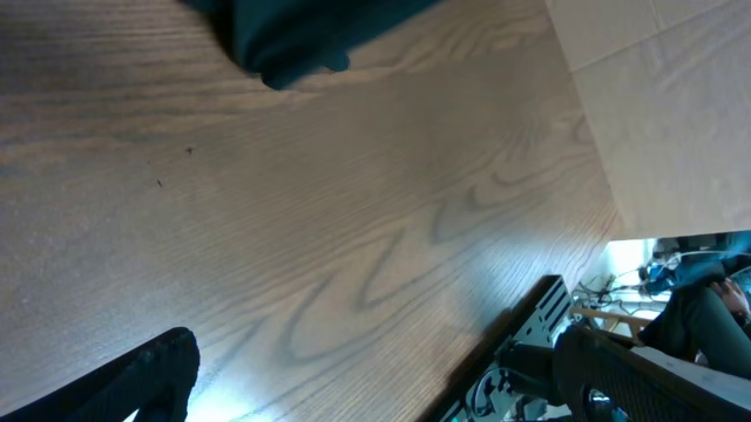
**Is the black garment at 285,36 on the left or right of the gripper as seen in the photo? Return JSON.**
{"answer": "left"}

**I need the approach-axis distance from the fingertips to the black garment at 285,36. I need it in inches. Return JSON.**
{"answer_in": 12.7}

